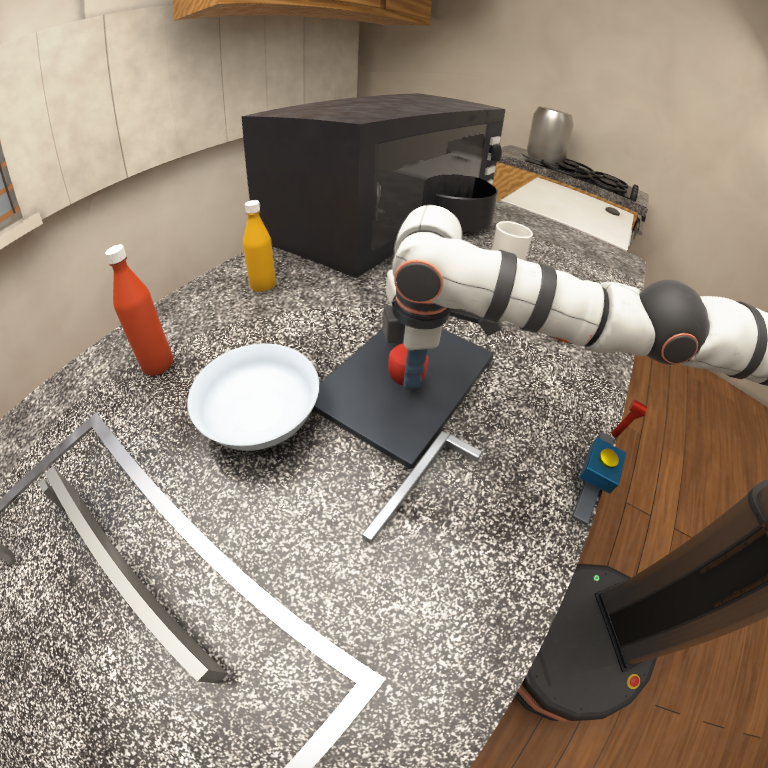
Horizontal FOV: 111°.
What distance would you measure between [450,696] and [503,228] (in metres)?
0.879

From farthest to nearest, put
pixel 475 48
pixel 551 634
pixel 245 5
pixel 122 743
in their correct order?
1. pixel 475 48
2. pixel 245 5
3. pixel 551 634
4. pixel 122 743

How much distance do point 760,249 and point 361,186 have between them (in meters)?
2.382

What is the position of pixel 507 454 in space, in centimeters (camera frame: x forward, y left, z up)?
(51.2, -16.6, -9.5)

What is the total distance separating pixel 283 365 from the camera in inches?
22.42

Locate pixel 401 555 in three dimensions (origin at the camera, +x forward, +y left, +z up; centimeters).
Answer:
(41.2, -1.9, -19.0)

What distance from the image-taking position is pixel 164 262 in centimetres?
191.2

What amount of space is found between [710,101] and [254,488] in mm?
2572

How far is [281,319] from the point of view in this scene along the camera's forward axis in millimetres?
687

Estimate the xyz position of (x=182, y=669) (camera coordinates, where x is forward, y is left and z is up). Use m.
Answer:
(0.298, 0.207, -0.294)

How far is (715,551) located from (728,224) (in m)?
2.031

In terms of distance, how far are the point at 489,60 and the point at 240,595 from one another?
8.863 ft

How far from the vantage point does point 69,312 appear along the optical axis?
1522 mm

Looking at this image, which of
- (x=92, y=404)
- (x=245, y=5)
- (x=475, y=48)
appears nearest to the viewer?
(x=92, y=404)

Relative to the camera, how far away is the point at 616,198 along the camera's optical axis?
60.38 inches

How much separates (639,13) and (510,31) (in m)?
0.774

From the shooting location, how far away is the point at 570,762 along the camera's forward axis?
0.745 m

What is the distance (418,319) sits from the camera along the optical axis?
0.440 m

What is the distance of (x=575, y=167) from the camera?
5.704 feet

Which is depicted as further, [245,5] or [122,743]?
[245,5]

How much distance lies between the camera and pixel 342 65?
203.1 centimetres

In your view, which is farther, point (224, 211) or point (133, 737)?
point (224, 211)
